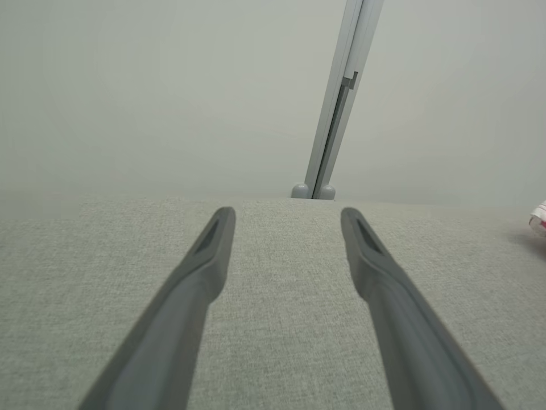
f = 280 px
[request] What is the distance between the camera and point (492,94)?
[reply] 23.5 inches
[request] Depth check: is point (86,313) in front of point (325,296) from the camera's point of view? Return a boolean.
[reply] true
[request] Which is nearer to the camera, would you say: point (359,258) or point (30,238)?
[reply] point (359,258)
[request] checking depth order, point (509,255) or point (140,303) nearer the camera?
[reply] point (140,303)
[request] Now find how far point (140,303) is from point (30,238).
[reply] 4.9 inches
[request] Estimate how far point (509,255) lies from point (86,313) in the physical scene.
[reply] 16.0 inches
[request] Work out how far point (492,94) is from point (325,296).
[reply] 27.3 inches
